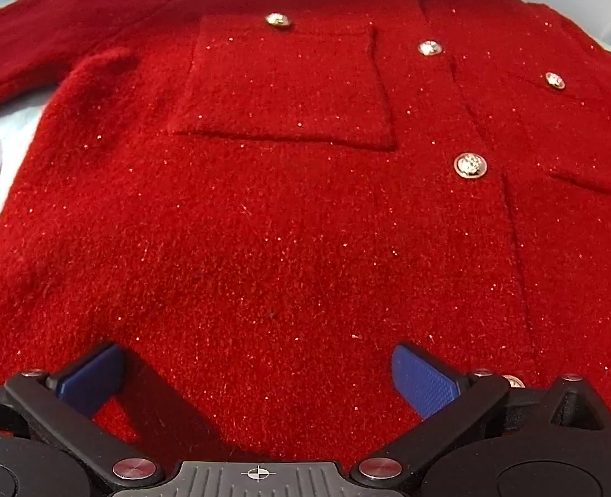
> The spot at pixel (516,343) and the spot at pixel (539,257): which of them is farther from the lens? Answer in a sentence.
As for the spot at pixel (516,343) and the spot at pixel (539,257), the farther away is the spot at pixel (539,257).
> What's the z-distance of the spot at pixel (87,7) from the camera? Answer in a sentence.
From the lens, the spot at pixel (87,7) is about 25.2 centimetres away.
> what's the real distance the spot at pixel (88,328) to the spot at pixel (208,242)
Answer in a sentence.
The spot at pixel (208,242) lies at a distance from the spot at pixel (88,328) of about 5.9 centimetres.
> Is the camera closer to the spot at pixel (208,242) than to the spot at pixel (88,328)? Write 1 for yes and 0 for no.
0
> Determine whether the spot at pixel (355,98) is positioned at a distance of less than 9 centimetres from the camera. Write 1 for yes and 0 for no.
0
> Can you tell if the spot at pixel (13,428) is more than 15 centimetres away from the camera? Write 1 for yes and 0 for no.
0
